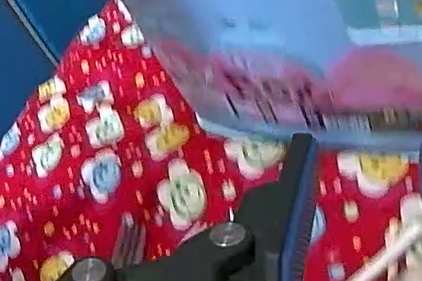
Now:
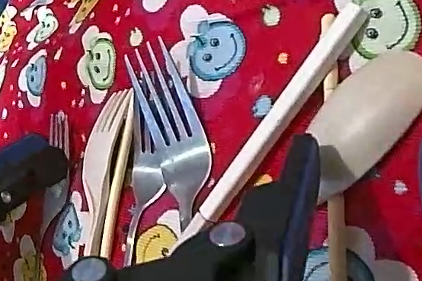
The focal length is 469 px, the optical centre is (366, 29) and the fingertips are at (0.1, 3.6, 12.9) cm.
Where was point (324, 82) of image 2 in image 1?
[388, 271]
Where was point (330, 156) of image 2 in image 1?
out of view
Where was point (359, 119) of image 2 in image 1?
out of view
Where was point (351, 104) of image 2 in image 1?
out of view
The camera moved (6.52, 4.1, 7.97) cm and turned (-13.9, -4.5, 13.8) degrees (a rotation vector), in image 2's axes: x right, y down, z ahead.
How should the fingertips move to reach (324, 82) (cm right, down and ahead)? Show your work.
Same point in image 1: (388, 271)
Lens distortion: too large to triangulate
Depth: about 15.4 cm
Right of the camera = (x - centre x) * depth / focal length = (324 - 366) * 15.4 / 469 = -1.4 cm
Down from the camera = (y - centre y) * depth / focal length = (82 - 29) * 15.4 / 469 = 1.7 cm
Offset = (right, down, depth) - fingertips = (-1.4, 1.7, 15.4) - (0.1, 3.6, 12.9) = (-1.5, -1.9, 2.5) cm
Would closing now pinch that exact spot? no
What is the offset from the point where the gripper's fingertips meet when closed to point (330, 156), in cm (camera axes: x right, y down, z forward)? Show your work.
Same point in image 1: out of view, so can't triangulate
Depth: about 13.3 cm
Right of the camera = (x - centre x) * depth / focal length = (330 - 366) * 13.3 / 469 = -1.0 cm
Down from the camera = (y - centre y) * depth / focal length = (156 - 29) * 13.3 / 469 = 3.6 cm
Offset = (right, down, depth) - fingertips = (-1.0, 3.6, 13.3) - (0.1, 3.6, 12.9) = (-1.1, 0.0, 0.4) cm
Would closing now pinch that exact spot? yes
